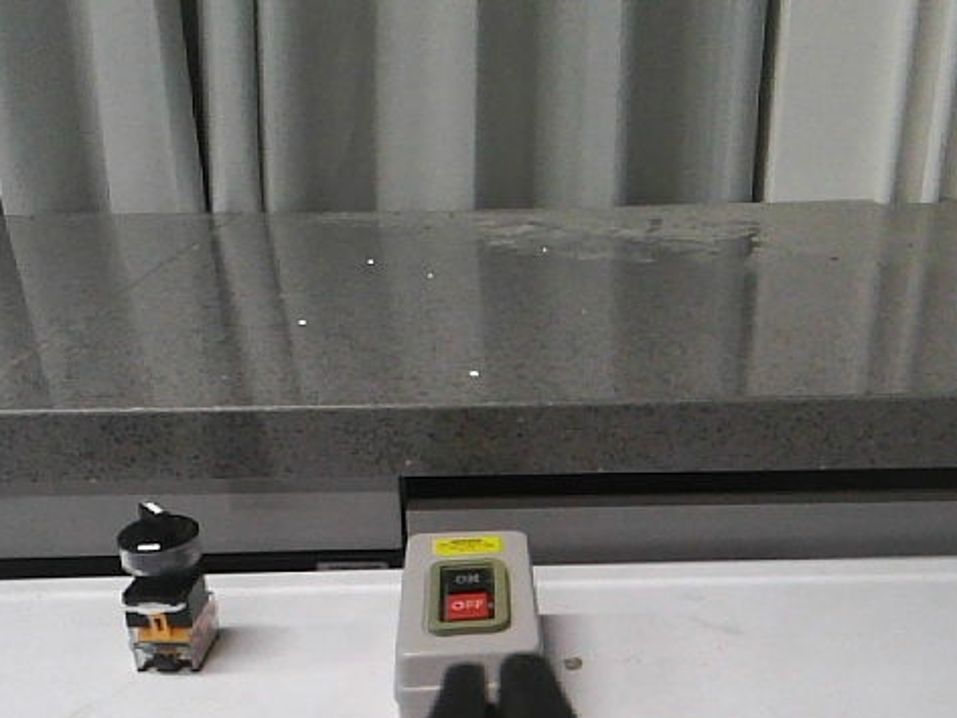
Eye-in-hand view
(1) Edge to edge, how wide is the black-knobbed selector switch?
Solution: 1.4in
(2) Along its longest axis, how long is the black-knobbed selector switch?
Solution: 3.0in
(3) How far does the camera sit from the black-knobbed selector switch?
Solution: 17.2in
